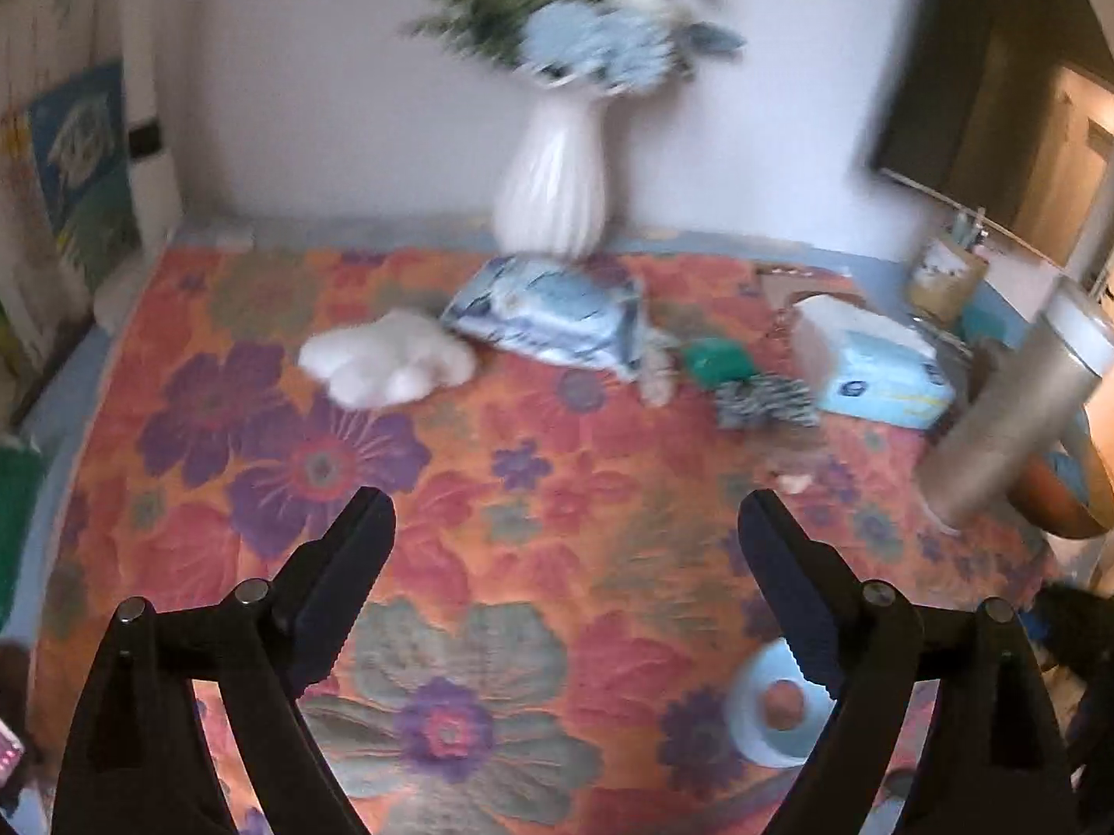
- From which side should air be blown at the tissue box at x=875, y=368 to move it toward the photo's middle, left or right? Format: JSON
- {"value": "right"}
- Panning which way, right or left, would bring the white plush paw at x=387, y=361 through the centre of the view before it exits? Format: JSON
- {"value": "left"}
